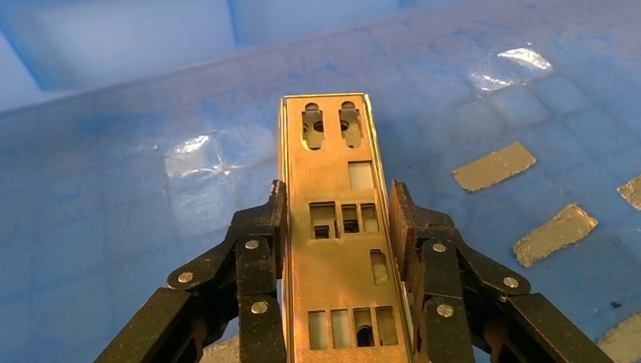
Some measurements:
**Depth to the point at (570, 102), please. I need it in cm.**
Roughly 23.7 cm

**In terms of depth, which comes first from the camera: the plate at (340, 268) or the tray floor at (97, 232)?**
The plate

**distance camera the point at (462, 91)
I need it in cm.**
Roughly 24.5 cm

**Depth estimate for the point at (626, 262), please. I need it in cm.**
Roughly 17.4 cm

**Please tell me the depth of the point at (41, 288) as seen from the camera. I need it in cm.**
Roughly 17.0 cm

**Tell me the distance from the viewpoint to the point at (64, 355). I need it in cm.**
Roughly 15.3 cm

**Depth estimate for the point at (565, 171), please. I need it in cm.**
Roughly 20.5 cm

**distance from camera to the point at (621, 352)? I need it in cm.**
Roughly 15.1 cm

